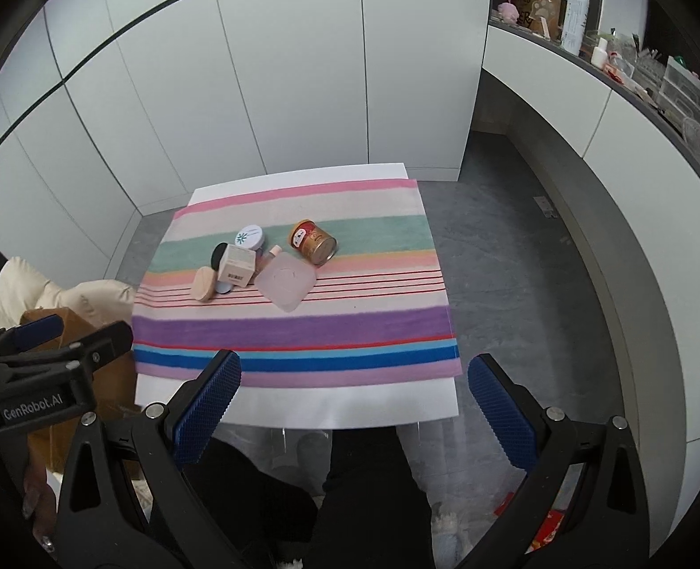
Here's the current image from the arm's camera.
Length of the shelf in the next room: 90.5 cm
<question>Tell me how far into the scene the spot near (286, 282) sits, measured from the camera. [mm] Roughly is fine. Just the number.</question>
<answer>451</answer>
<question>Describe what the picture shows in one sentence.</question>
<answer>A wide-angle view past black gripper jaws with blue pads shows a table with a striped cloth, on which a can and several small items are grouped, in a room with white panels and a grey floor.</answer>
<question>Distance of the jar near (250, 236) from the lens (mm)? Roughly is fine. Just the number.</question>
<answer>470</answer>
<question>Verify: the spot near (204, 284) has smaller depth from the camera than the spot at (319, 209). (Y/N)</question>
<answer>Y</answer>
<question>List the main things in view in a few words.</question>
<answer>Striped cloth, table, can, small containers, translucent pinkish square item, white panels, gripper jaws</answer>
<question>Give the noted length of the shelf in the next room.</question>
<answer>The shelf in the next room is 90.5 cm long.</answer>
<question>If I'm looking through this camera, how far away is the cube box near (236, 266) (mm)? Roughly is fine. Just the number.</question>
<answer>412</answer>
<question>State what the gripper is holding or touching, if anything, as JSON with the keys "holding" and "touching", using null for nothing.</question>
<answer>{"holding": null, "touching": null}</answer>
